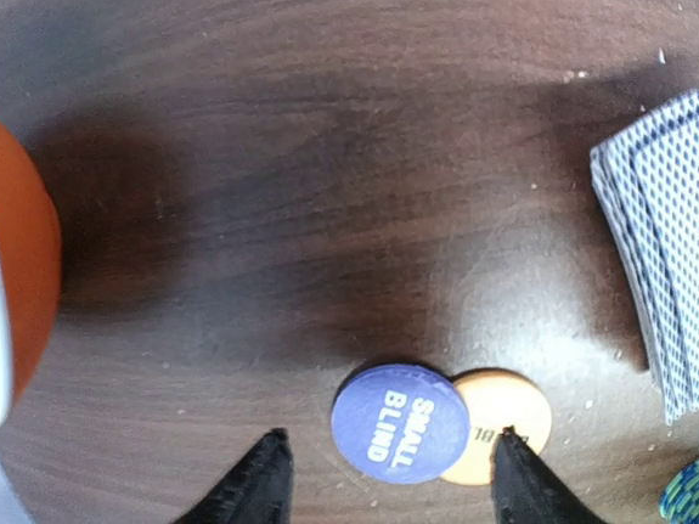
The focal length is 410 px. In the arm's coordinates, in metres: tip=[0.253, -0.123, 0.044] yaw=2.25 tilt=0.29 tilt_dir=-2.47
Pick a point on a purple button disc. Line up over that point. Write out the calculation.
Purple button disc: pixel (401, 421)
Going straight down, the gripper lands at: (391, 397)
Offset right in the picture ≈ 0.003 m
Offset up in the picture ≈ -0.009 m
Picture right, in the arm's axes = (cos(yaw), sin(yaw)) = (cos(2.25), sin(2.25)) = (-0.628, 0.778)
Picture up, in the arm's axes = (-sin(yaw), cos(yaw)) = (-0.778, -0.628)
Move = offset right × picture right + offset up × picture up = 0.003 × (-0.628, 0.778) + (-0.009) × (-0.778, -0.628) = (0.005, 0.008) m
New position = tip + move = (0.253, -0.123) + (0.005, 0.008) = (0.258, -0.115) m
Distance to move = √(0.005² + 0.008²) = 0.009 m
Lined up to begin with (within 0.02 m)? 0.009 < 0.02, so yes
